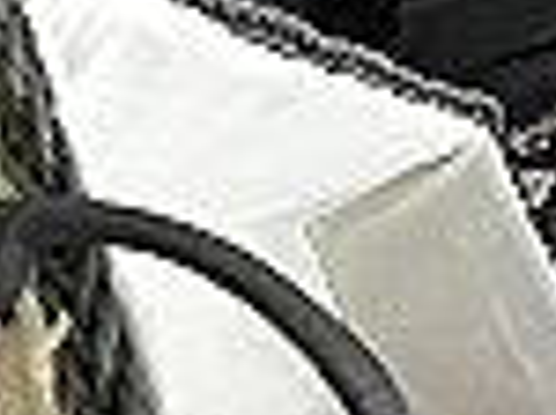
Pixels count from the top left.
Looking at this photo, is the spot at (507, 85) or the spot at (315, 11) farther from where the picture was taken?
The spot at (315, 11).

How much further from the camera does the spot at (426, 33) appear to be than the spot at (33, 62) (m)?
1.47 metres.

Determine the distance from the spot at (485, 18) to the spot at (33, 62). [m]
1.54 metres.

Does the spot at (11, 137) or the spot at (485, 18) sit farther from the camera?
The spot at (485, 18).

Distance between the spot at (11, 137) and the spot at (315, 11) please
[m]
2.12 metres.

